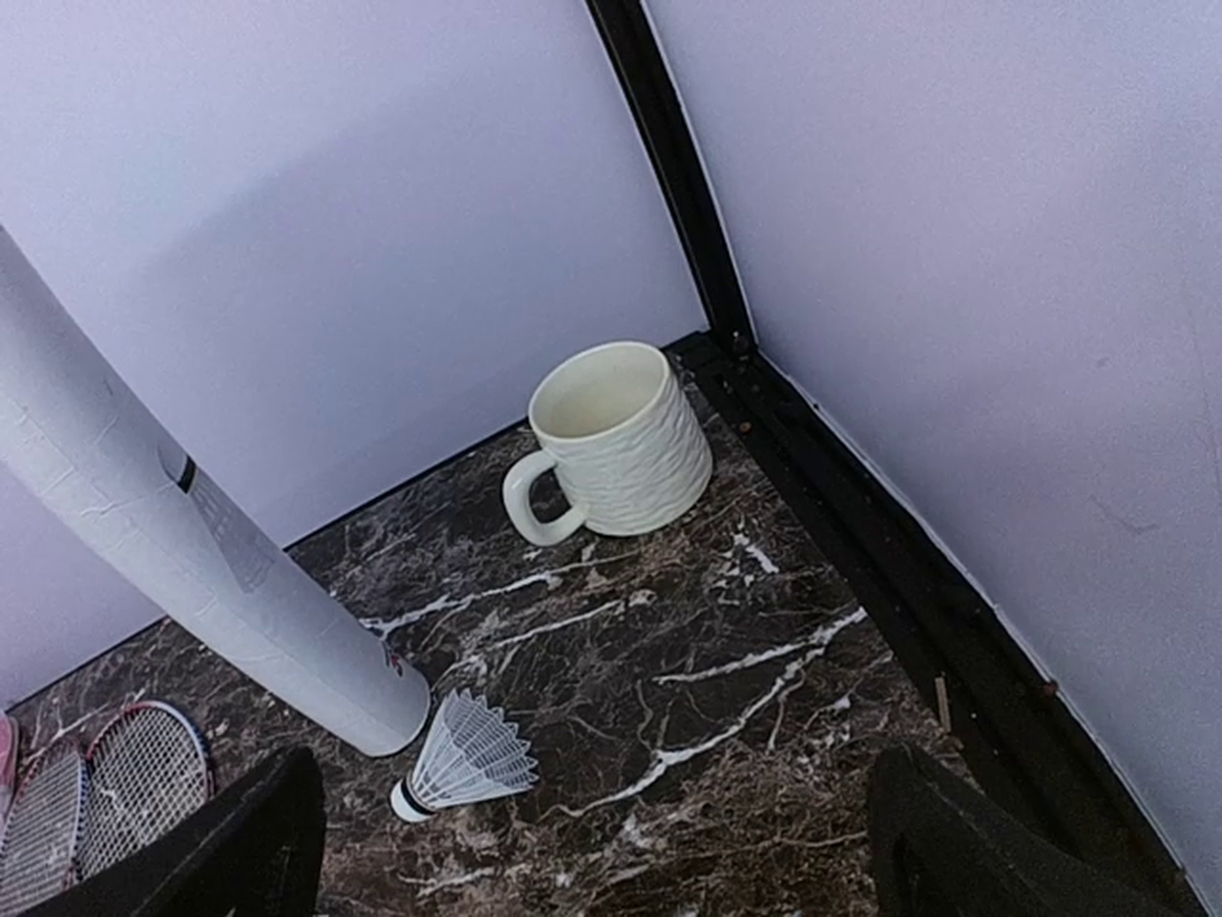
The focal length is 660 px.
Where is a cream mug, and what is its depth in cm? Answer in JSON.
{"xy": [655, 447], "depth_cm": 37.4}
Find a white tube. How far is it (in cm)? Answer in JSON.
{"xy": [83, 444], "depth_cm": 20.4}
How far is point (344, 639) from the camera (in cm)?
32.4
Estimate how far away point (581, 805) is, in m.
0.300
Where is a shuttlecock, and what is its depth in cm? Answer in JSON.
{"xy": [472, 759], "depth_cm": 28.7}
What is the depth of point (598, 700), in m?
0.341
